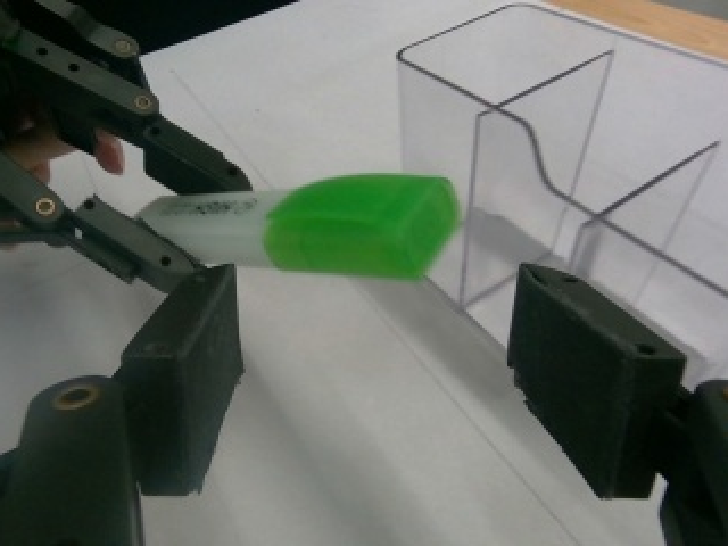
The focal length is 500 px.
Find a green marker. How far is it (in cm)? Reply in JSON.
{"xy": [362, 224], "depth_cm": 10.0}
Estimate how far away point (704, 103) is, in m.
0.150
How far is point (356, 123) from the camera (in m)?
0.327
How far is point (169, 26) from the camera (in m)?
0.733
